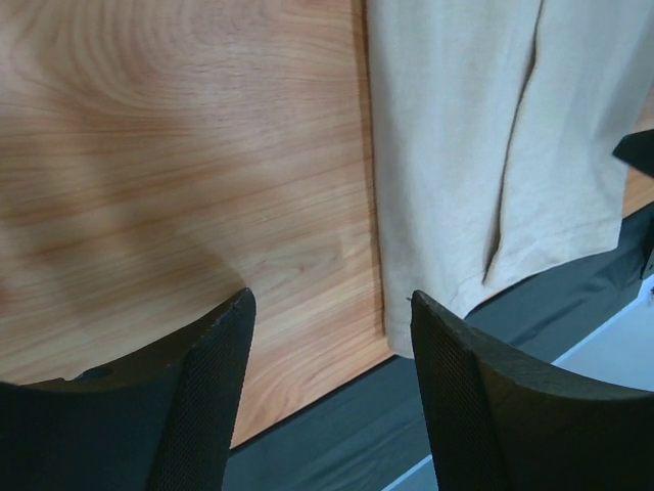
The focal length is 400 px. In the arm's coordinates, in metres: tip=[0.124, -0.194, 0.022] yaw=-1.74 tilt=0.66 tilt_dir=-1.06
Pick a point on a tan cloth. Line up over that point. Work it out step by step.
Tan cloth: at (507, 99)
Where the gripper would land: (307, 280)
Error right in the image ≈ 0.102 m
Error up in the image ≈ 0.066 m
Image right, in the arm's axes = (cos(yaw), sin(yaw)) = (cos(-1.74), sin(-1.74)) = (-0.168, -0.986)
Image up, in the arm's axes = (-sin(yaw), cos(yaw)) = (0.986, -0.168)
Move = error right × image right + error up × image up = 0.102 × (-0.168, -0.986) + 0.066 × (0.986, -0.168) = (0.048, -0.112) m
Goal = tip + move = (0.124, -0.194) + (0.048, -0.112) = (0.172, -0.306) m
Length of the move = √(0.048² + (-0.112)²) = 0.122 m
Lined up already (within 0.02 m)? 0.122 ≥ 0.02, so no
